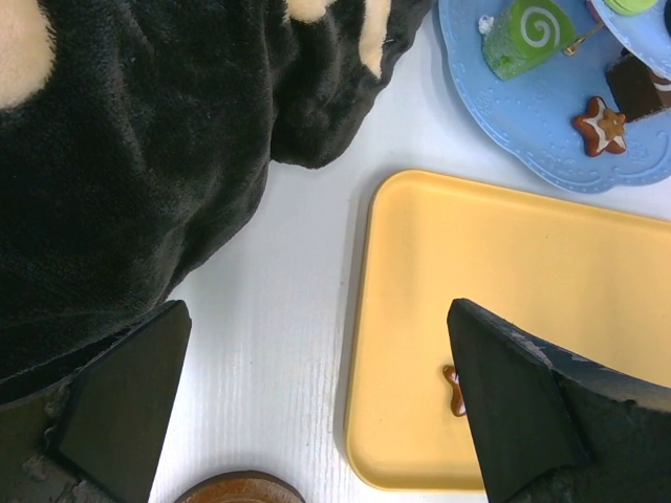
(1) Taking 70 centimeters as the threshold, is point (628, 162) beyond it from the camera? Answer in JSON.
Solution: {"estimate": false}
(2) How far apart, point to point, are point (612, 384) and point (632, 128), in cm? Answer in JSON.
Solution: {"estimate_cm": 39.2}
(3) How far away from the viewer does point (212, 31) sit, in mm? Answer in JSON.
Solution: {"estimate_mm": 149}
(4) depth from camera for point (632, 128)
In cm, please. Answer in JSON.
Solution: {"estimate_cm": 39.1}
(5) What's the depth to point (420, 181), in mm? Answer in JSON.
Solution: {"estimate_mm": 339}
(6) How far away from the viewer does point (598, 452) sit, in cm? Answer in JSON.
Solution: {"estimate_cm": 7.4}
